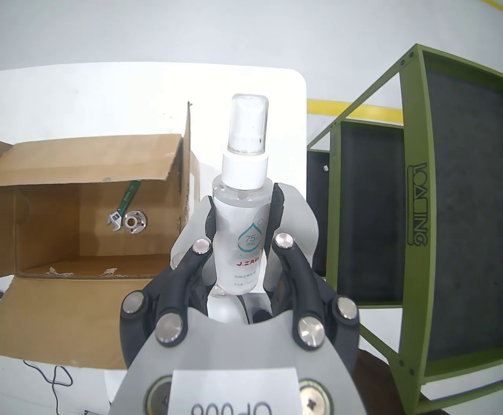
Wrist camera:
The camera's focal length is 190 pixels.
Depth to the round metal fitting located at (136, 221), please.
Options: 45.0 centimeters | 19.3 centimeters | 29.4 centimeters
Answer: 45.0 centimeters
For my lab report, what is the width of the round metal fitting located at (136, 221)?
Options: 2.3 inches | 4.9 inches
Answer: 2.3 inches
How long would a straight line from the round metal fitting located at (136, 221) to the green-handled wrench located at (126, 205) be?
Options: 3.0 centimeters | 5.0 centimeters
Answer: 5.0 centimeters
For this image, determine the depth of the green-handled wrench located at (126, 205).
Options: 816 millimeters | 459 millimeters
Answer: 459 millimeters
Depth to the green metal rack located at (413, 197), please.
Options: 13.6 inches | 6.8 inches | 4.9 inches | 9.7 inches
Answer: 13.6 inches
